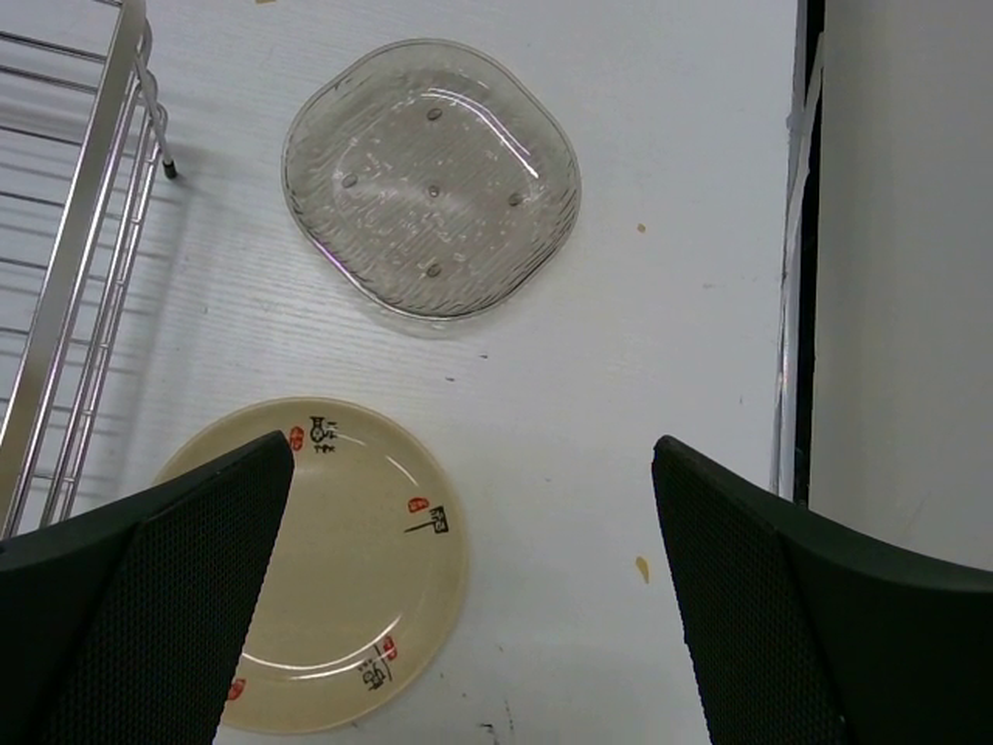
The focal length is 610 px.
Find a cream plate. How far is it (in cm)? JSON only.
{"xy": [318, 567], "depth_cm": 29.5}
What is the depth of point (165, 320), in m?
0.301
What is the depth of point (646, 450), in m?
0.338
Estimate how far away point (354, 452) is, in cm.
30.4
